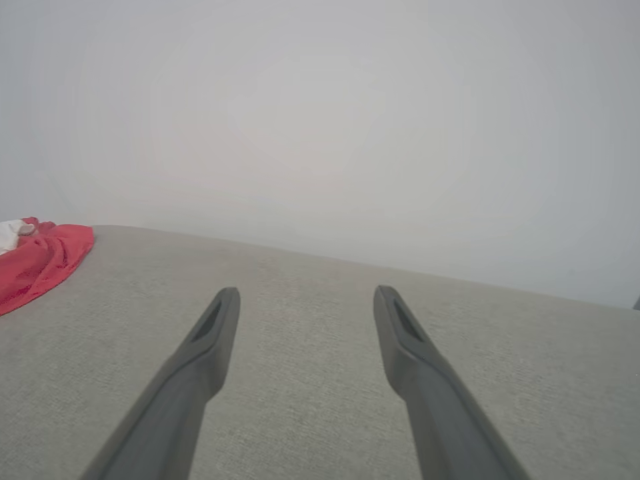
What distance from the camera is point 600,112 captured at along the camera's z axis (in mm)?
425

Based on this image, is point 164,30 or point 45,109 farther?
point 45,109

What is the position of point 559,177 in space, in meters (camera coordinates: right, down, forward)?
(0.330, -0.086, 0.471)

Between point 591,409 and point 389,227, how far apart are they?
14.33 inches

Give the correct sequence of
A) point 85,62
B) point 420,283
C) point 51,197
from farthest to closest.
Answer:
point 51,197, point 85,62, point 420,283

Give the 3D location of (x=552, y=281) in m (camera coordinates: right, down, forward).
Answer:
(0.363, 0.065, 0.534)

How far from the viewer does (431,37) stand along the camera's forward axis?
1.444 ft

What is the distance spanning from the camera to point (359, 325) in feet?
1.047

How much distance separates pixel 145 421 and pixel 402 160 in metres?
0.508

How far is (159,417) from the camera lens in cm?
6.6

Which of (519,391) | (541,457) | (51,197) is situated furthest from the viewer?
(51,197)

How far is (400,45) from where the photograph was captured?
0.454 m

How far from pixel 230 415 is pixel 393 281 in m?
0.230

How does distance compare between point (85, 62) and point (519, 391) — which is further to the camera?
point (85, 62)

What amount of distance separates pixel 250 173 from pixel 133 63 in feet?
0.962

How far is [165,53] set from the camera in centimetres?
54.8

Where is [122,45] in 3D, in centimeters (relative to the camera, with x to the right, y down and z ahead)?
(-35.7, -35.3, 56.3)

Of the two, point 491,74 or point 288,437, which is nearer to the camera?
point 288,437

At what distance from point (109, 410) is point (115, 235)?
0.361 meters

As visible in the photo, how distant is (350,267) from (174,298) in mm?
212

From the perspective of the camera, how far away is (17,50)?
60.9 cm

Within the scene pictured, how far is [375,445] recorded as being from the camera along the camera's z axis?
0.726 ft

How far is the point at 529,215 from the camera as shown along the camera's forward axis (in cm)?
50.2
